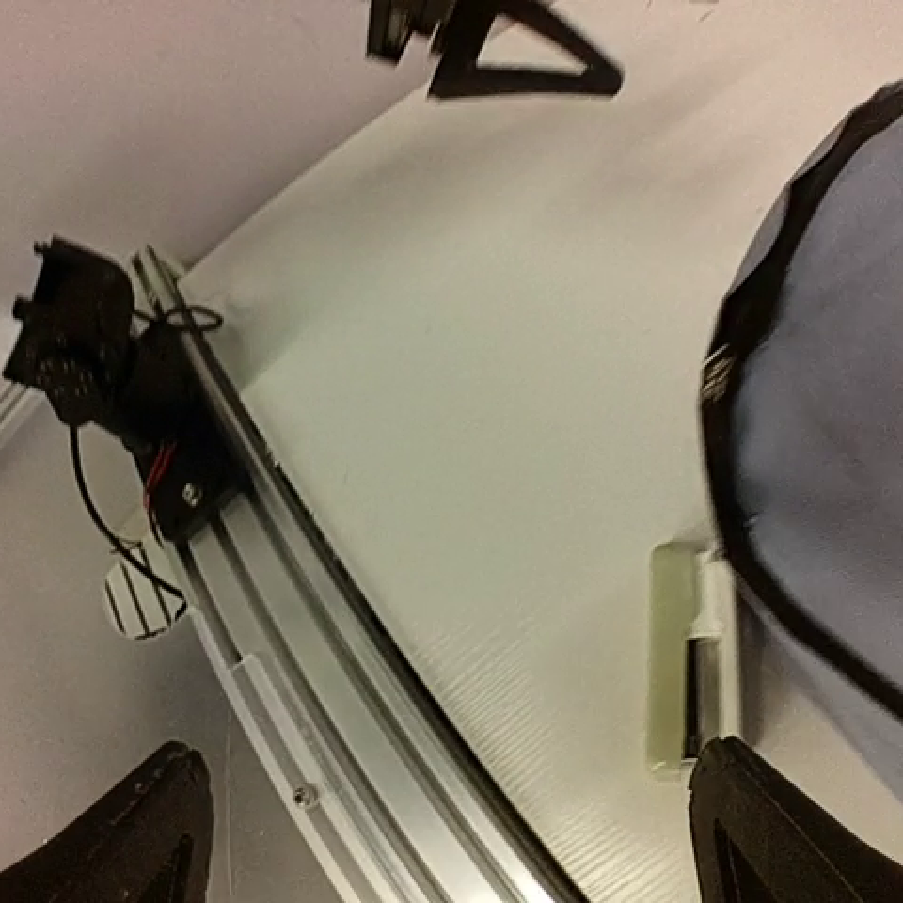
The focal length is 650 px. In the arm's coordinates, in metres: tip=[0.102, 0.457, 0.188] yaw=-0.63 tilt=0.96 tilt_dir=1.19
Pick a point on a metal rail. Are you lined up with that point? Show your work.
Metal rail: pixel (285, 623)
Spot straight below the gripper: (613, 751)
Error right in the image ≈ -0.170 m
Error up in the image ≈ 0.070 m
Image right, in the arm's axes = (cos(yaw), sin(yaw)) = (cos(-0.63), sin(-0.63)) = (0.808, -0.589)
Image up, in the arm's axes = (-sin(yaw), cos(yaw)) = (0.589, 0.808)
Move = error right × image right + error up × image up = -0.170 × (0.808, -0.589) + 0.070 × (0.589, 0.808) = (-0.096, 0.157) m
Goal = tip + move = (0.102, 0.457) + (-0.096, 0.157) = (0.006, 0.614) m
Length of the move = √((-0.096)² + 0.157²) = 0.184 m
Lined up (within 0.02 m)? 0.184 ≥ 0.02, so no
